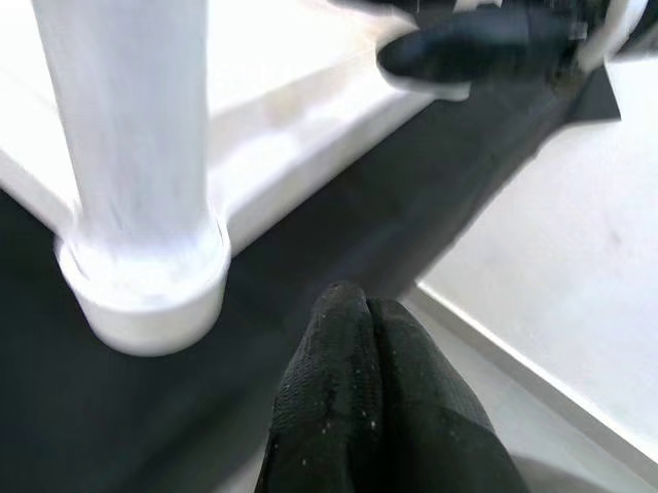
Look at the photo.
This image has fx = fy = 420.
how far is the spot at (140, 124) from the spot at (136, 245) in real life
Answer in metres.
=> About 0.040 metres, straight-line.
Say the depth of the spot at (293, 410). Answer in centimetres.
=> The camera is 6.0 centimetres from the spot at (293, 410).
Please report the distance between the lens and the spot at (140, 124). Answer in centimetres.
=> The spot at (140, 124) sits about 9.9 centimetres away.
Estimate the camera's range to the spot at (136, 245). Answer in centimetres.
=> 12.3 centimetres or so.
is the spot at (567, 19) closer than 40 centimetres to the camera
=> Yes
